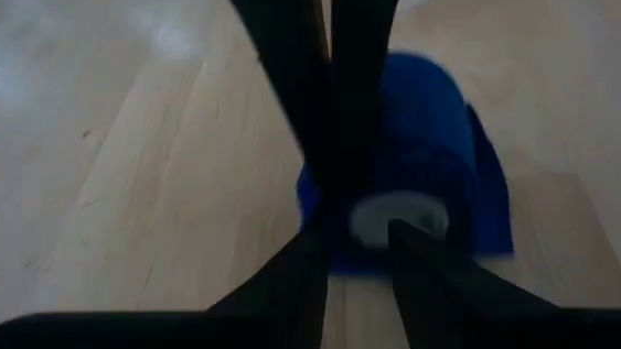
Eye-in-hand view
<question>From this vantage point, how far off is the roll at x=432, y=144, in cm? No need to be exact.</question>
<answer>9 cm</answer>
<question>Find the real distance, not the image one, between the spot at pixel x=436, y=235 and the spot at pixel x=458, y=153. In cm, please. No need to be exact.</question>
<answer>3 cm</answer>
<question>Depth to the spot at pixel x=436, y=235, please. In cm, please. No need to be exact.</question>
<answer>10 cm</answer>
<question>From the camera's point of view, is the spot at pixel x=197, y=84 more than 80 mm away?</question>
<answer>Yes</answer>
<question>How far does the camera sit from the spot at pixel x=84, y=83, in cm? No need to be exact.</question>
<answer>23 cm</answer>
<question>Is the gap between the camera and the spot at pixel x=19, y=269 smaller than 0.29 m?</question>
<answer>Yes</answer>
